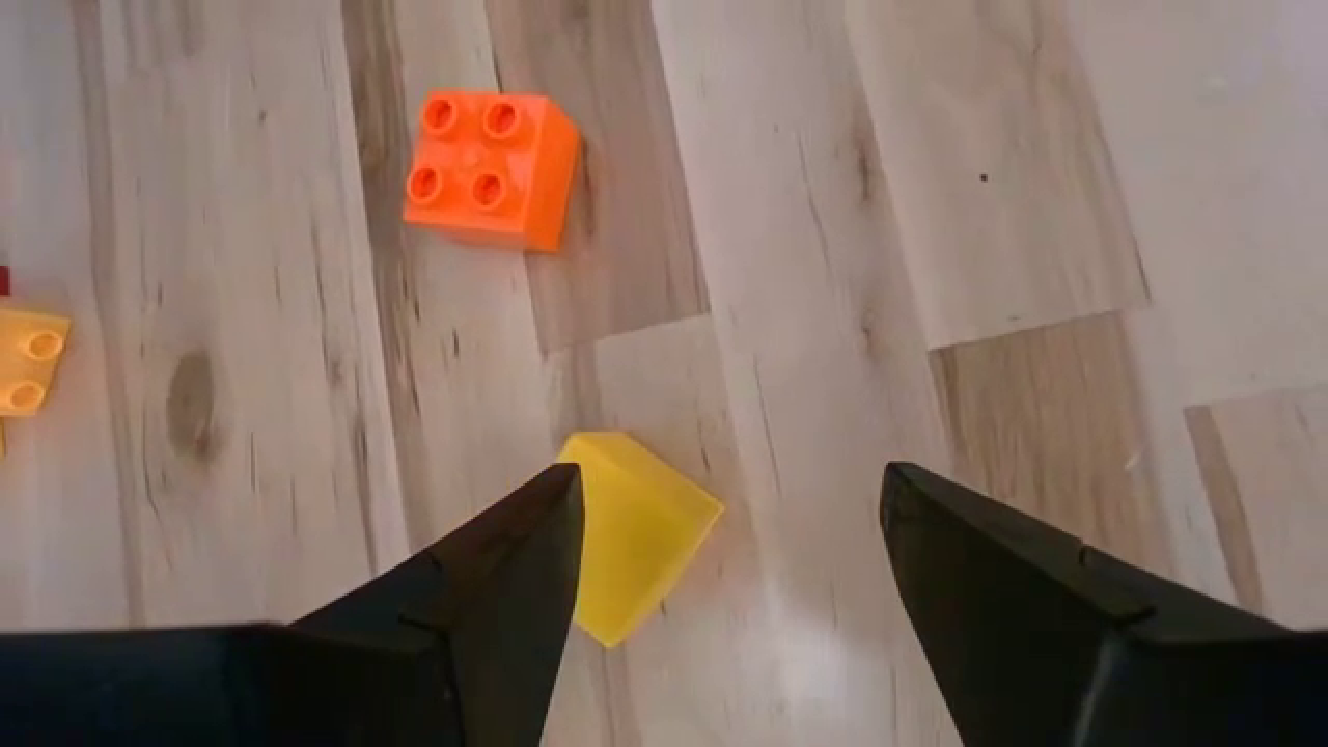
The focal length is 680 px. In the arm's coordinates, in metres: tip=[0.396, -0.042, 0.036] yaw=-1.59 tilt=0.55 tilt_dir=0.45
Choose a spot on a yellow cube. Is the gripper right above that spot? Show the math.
Yellow cube: at (652, 515)
Going straight down, the gripper lands at: (775, 481)
Error right in the image ≈ -0.019 m
Error up in the image ≈ -0.005 m
Image right, in the arm's axes = (cos(yaw), sin(yaw)) = (cos(-1.59), sin(-1.59)) = (-0.019, -1.000)
Image up, in the arm's axes = (-sin(yaw), cos(yaw)) = (1.000, -0.019)
Move = error right * image right + error up * image up = -0.019 * (-0.019, -1.000) + (-0.005) * (1.000, -0.019) = (-0.005, 0.019) m
New position = tip + move = (0.396, -0.042) + (-0.005, 0.019) = (0.391, -0.023) m
Length of the move = sqrt((-0.005)^2 + 0.019^2) = 0.01965 m
Lined up (within 0.02 m)? 0.01965 < 0.02, so yes
